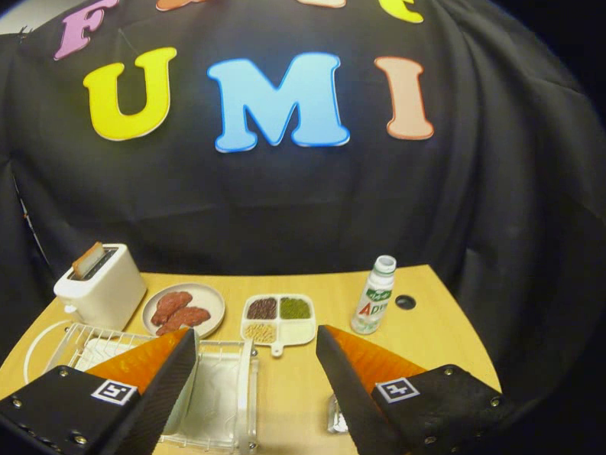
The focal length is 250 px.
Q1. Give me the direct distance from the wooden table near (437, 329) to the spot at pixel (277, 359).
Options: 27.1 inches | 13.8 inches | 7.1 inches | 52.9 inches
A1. 13.8 inches

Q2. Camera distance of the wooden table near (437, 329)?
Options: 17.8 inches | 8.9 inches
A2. 17.8 inches

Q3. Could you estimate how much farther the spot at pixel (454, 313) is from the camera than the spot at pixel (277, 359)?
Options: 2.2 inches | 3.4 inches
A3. 3.4 inches

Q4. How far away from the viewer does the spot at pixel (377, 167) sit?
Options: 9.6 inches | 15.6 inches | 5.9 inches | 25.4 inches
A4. 25.4 inches

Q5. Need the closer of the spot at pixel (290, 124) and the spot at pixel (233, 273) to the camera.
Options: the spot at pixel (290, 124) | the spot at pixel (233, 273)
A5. the spot at pixel (290, 124)

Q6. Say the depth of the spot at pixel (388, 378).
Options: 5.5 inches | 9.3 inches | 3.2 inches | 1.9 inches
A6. 3.2 inches

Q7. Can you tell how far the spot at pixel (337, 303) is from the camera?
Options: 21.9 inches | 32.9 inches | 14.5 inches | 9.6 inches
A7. 21.9 inches

